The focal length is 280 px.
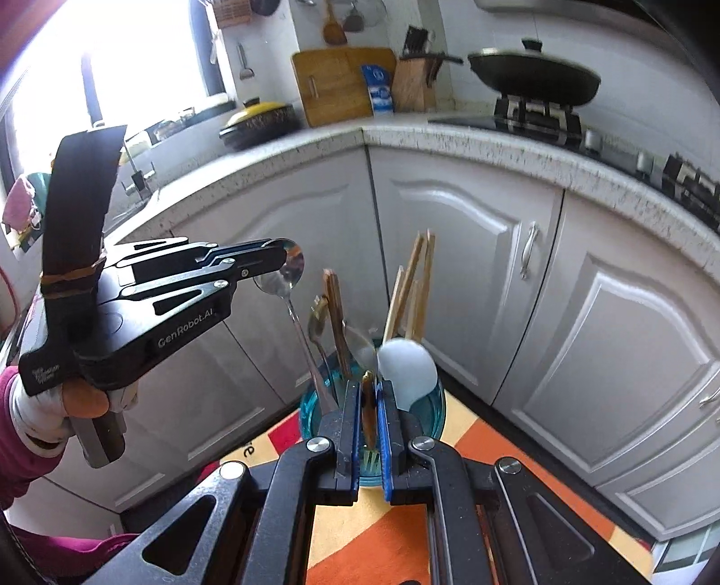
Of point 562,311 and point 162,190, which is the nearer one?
point 562,311

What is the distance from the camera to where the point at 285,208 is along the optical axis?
53.7 centimetres

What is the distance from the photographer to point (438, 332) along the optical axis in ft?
2.566

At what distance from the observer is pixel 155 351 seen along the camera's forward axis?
88 mm

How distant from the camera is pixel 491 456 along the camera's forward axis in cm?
27.2

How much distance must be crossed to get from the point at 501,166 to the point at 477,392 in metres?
0.648

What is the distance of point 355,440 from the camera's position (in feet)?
0.272

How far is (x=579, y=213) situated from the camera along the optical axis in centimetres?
28.4

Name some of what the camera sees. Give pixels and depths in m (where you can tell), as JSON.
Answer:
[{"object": "wooden-handled utensil", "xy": [335, 311]}, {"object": "small gold fork", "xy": [369, 414], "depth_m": 0.118}, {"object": "metal spoon", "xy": [284, 277], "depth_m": 0.189}, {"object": "patterned mat", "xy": [378, 531], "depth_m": 0.235}, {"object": "blue glass holder", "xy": [432, 405]}, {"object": "white spoon", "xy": [407, 369], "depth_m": 0.212}]

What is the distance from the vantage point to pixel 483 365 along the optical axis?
68.4 centimetres

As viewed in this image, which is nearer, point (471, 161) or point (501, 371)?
point (471, 161)

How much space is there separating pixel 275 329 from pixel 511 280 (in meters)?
0.560

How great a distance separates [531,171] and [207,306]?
410mm

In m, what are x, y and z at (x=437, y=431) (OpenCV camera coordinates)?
(0.057, 0.086, 0.196)

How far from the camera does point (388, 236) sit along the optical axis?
72.0 cm

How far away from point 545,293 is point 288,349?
0.646 metres

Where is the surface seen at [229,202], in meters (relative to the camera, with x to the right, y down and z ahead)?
(-0.251, -0.221, 0.447)

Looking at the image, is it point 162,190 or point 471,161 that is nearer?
point 471,161
